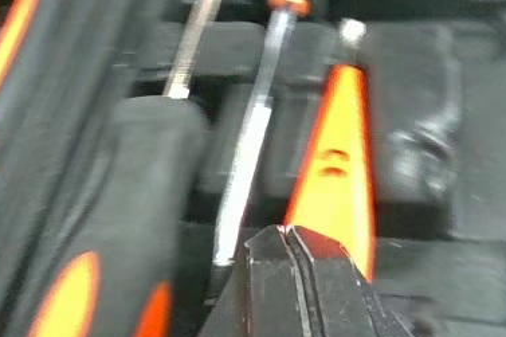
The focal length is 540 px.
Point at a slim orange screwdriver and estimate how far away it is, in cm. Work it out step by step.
Location: (330, 200)
Endpoints: (301, 172), (371, 172)
Span in pixels = 371 - 301 = 70 px
True span ≈ 1.5 cm
Distance from the camera = focal length · true span / span in pixels = 540 · 1.5 / 70 = 11.6 cm
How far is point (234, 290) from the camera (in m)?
0.077
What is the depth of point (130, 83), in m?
0.134
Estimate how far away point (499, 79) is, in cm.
13.3
